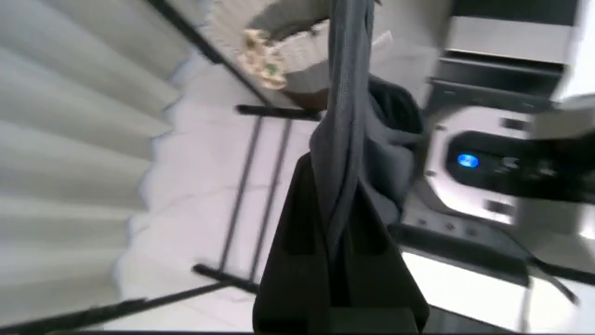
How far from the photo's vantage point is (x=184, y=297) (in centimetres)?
89.3

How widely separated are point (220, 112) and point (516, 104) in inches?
48.02

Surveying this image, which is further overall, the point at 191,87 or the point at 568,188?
the point at 191,87

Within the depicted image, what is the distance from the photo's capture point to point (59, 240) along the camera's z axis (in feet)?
3.69

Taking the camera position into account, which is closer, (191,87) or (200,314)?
(200,314)

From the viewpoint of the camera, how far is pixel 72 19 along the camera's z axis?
1003 millimetres

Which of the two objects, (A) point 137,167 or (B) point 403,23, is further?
(A) point 137,167

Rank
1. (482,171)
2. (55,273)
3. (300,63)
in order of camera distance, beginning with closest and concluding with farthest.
(482,171), (300,63), (55,273)

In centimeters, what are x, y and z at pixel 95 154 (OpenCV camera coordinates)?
(-80.6, -6.3, 119.0)

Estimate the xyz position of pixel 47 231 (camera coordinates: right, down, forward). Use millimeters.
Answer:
(-920, 228, 1095)

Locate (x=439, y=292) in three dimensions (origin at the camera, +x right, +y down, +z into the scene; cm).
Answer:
(15.6, 13.4, 32.5)

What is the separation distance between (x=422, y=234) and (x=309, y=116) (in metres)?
0.91

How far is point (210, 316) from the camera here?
3.925 ft

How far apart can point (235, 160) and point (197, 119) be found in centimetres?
31.6

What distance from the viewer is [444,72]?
0.41 metres

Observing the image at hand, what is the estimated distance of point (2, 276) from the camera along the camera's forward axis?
1013 mm

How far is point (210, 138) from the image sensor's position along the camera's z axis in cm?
139.3

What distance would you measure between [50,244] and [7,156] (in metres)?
0.35

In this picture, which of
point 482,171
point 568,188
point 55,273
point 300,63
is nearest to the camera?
point 568,188

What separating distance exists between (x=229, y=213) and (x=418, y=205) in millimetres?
1001

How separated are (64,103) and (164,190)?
1.735ft

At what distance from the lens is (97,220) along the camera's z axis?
4.181 feet

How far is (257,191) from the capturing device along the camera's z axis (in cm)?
124.7
